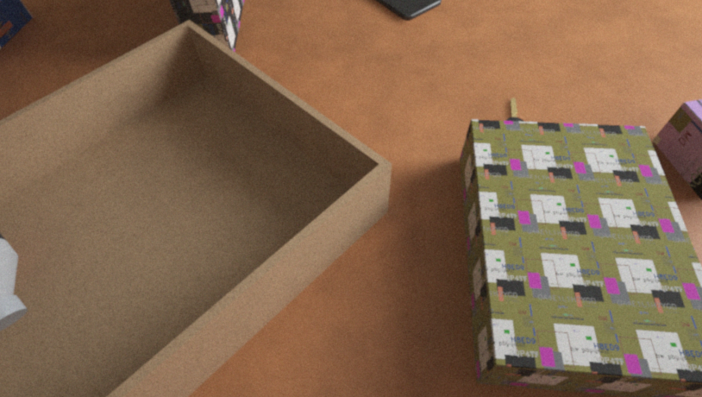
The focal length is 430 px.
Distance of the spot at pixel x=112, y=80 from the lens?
around 44.6 cm
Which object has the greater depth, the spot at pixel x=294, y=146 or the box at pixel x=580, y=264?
the spot at pixel x=294, y=146
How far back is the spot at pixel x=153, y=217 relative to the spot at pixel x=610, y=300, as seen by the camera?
around 11.3 cm
